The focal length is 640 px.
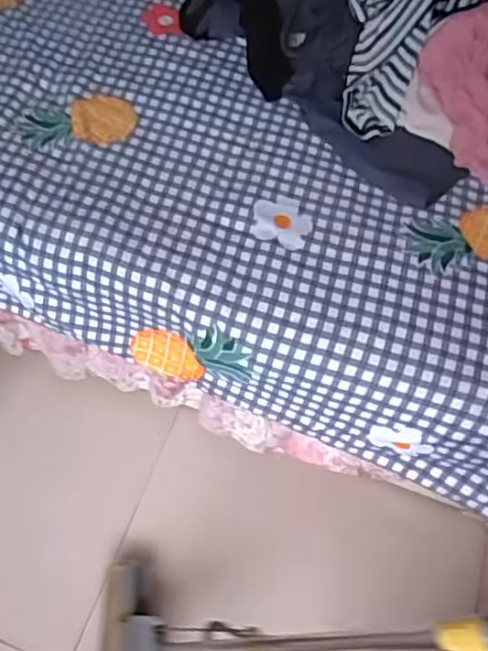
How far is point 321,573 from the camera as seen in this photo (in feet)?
3.808

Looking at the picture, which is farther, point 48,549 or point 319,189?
point 48,549

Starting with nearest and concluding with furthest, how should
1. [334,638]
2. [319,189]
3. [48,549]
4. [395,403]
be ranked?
[334,638]
[395,403]
[319,189]
[48,549]

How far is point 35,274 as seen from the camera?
3.015 ft

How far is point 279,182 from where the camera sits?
987 millimetres

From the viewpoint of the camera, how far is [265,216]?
950 millimetres

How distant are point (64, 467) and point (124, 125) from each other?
2.025 ft

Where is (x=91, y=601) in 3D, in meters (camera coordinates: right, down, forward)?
(-0.268, 0.472, 1.067)

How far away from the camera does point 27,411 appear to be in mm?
1163

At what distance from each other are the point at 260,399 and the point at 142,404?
324mm

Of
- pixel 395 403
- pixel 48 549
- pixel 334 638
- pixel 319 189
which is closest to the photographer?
pixel 334 638

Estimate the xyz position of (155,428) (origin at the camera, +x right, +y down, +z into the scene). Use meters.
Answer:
(-0.176, 0.194, 1.198)

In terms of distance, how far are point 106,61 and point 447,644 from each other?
3.236 ft

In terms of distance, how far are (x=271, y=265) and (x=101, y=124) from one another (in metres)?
0.376

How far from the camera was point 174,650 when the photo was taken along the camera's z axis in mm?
921

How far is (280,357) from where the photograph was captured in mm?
876

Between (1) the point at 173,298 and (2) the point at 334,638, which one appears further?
(1) the point at 173,298

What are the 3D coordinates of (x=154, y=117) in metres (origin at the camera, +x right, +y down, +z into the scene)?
(-0.153, -0.339, 1.030)

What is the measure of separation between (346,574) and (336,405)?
1.372ft

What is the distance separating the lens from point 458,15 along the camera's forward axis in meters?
1.021

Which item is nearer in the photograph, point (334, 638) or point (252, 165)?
point (334, 638)

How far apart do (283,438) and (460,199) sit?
468mm

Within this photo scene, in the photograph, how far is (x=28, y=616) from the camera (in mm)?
1033
